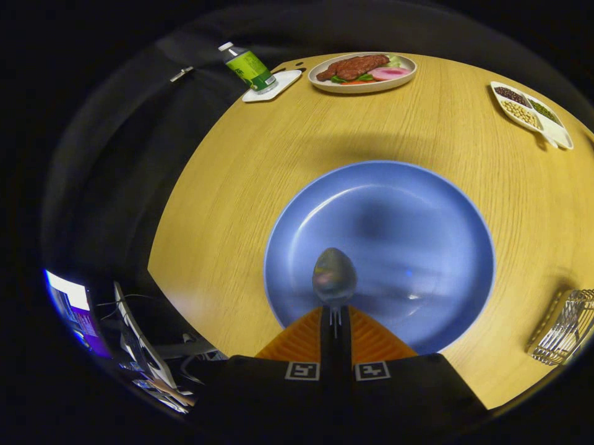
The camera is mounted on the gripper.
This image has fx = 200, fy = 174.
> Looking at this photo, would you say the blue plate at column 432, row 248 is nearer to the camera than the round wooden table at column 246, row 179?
Yes.
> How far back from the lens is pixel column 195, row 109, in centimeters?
61.9 centimeters.
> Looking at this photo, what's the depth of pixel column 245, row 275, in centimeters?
24.5 centimeters.
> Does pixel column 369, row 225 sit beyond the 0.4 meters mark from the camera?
No.
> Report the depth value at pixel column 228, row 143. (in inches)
14.4 inches.
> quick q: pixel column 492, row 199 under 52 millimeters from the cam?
No.
